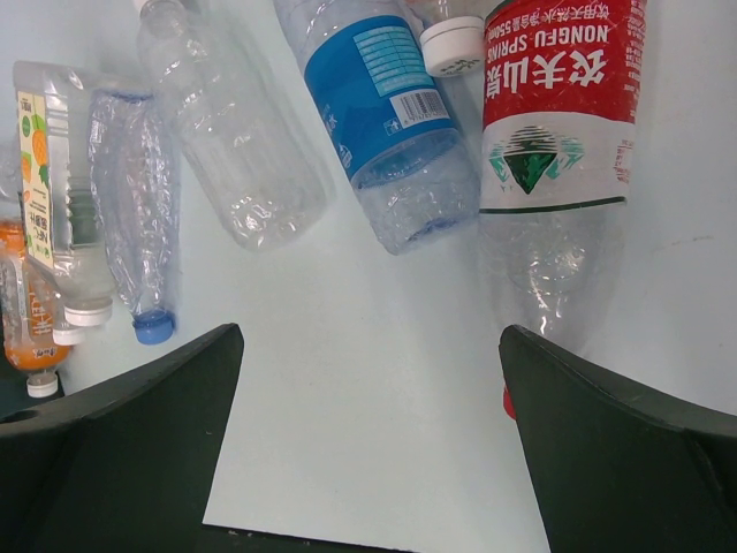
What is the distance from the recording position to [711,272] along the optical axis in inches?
7.93

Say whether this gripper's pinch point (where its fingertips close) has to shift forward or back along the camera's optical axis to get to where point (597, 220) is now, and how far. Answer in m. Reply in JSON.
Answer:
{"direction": "forward", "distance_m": 0.027}

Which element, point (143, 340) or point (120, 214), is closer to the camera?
point (120, 214)

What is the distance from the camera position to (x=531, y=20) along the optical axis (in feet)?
0.553

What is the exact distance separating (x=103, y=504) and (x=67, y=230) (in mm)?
373

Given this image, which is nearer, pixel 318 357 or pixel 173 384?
pixel 173 384

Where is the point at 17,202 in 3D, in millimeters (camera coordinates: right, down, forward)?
(-380, -82, 475)

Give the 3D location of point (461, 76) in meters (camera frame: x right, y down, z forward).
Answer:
(0.048, -0.111, 0.245)

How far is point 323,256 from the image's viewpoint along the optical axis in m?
0.323

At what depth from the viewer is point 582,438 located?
0.298ft

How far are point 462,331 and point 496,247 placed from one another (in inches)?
3.55

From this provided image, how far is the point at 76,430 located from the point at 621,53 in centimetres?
19.9

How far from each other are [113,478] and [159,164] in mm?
369

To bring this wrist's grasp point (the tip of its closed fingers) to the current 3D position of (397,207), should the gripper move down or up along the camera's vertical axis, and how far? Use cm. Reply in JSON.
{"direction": "up", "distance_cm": 5.2}

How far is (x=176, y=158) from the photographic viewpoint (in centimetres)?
39.0

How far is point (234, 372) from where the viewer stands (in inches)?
5.61

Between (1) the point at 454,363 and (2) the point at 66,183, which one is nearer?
(1) the point at 454,363

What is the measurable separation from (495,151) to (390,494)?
0.837 ft

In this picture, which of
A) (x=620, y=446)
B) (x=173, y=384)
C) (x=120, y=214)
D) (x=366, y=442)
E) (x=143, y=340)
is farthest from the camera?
(x=143, y=340)

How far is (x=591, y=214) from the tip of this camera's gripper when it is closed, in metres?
0.099

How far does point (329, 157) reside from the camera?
0.989ft

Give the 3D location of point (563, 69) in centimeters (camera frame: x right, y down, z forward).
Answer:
(7.1, -7.8, 16.7)

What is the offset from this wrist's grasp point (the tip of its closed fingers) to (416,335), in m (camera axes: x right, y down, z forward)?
(0.029, 0.020, 0.144)

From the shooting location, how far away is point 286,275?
13.60 inches

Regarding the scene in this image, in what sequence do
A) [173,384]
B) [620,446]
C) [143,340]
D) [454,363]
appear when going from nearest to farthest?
1. [620,446]
2. [173,384]
3. [454,363]
4. [143,340]

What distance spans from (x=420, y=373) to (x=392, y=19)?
20.6cm

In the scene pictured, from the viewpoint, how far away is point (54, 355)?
0.530m
